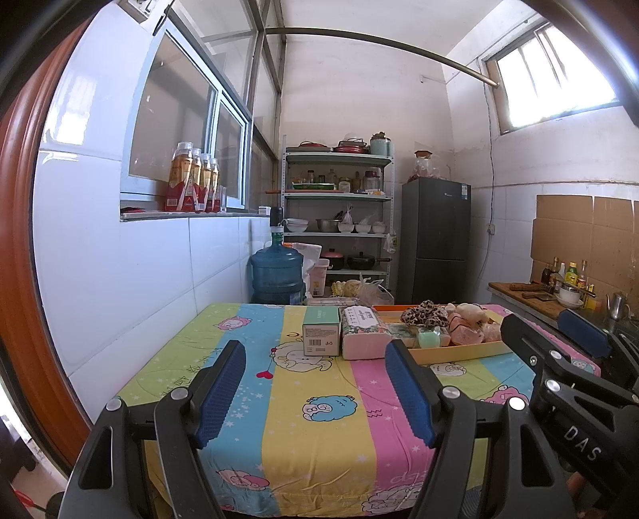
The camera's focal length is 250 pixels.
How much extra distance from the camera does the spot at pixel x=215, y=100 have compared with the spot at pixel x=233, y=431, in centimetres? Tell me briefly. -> By about 48.1 centimetres.
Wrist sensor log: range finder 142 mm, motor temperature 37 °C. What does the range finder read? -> The range finder reads 142 mm.
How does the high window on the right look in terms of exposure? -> It is very bright and overexposed.
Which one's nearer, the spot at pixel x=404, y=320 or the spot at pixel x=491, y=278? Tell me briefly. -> That's the spot at pixel x=404, y=320.
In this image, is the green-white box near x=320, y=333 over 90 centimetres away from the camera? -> No.
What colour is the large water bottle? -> Blue
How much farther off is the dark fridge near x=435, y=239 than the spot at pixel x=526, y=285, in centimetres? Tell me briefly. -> Around 87.6 centimetres, I think.
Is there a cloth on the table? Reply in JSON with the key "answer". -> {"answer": "yes"}
